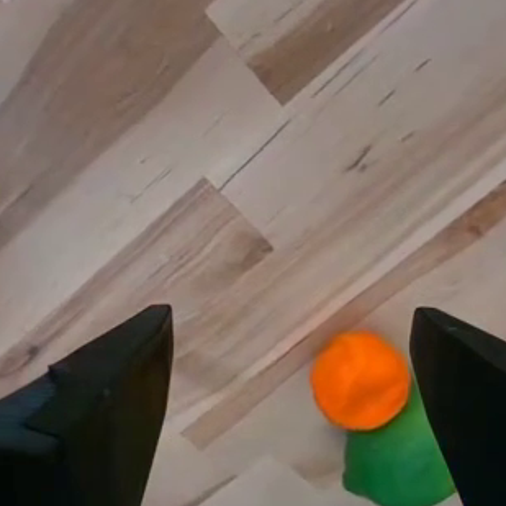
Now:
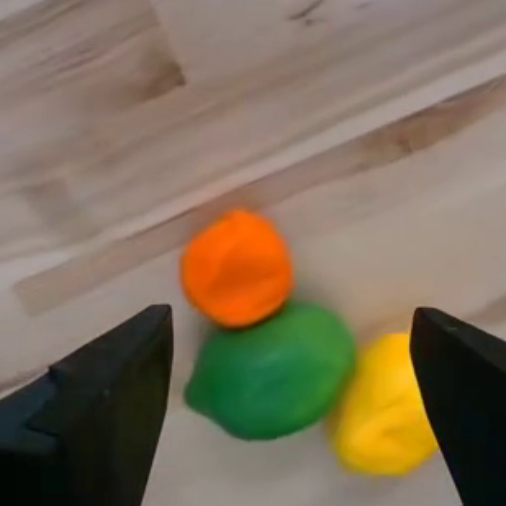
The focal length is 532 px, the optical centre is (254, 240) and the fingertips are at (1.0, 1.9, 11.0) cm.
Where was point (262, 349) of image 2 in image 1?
[402, 440]
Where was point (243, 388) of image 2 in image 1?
[395, 478]
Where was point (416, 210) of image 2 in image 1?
[501, 274]
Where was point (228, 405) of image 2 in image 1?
[385, 491]
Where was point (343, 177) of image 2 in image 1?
[429, 271]
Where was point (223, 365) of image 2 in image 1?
[372, 462]
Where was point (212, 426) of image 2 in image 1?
out of view
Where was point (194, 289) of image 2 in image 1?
[327, 404]
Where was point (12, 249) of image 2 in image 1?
[172, 409]
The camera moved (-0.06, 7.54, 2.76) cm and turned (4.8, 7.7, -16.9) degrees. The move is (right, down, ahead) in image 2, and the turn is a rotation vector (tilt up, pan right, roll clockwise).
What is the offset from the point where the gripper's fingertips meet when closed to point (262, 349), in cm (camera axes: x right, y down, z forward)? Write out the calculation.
In image 1: (402, 440)
Lens distortion: small
Without the rotation = (402, 440) rotated by (-4.8, -7.7, 16.9) degrees = (261, 512)
Shift in y = 512 - 349 = 163 px
Pixels from centre = 512 - 240 = 272 px
Depth = (focal length * move down - pixels from centre * move ahead) / shift = (532 * 7.54 - 272 * 2.76) / 163 = (4011.28 - 750.72) / 163 = 3260.56 / 163 = 20.0 cm
Right of the camera = (x - centre x) * depth / focal length = (262 - 254) * 20.0 / 532 = 0.3 cm
Down from the camera = (y - centre y) * depth / focal length = (349 - 240) * 20.0 / 532 = 4.1 cm
Offset = (right, down, depth) - fingertips = (0.3, 4.1, 20.0) - (1.0, 1.9, 11.0) = (-0.7, 2.2, 9.0) cm
Between the fingers? no
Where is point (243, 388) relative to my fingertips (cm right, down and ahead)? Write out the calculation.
In image 1: (395, 478)
Lens distortion: small
Without the rotation = (395, 478) rotated by (-4.8, -7.7, 16.9) degrees = (243, 550)
Shift in y = 550 - 388 = 162 px
Pixels from centre = 550 - 240 = 310 px
Depth = (focal length * move down - pixels from centre * move ahead) / shift = (532 * 7.54 - 310 * 2.76) / 162 = (4011.28 - 855.6) / 162 = 3155.68 / 162 = 19.5 cm
Right of the camera = (x - centre x) * depth / focal length = (243 - 254) * 19.5 / 532 = -0.4 cm
Down from the camera = (y - centre y) * depth / focal length = (388 - 240) * 19.5 / 532 = 5.4 cm
Offset = (right, down, depth) - fingertips = (-0.4, 5.4, 19.5) - (1.0, 1.9, 11.0) = (-1.4, 3.5, 8.5) cm
Between the fingers? no
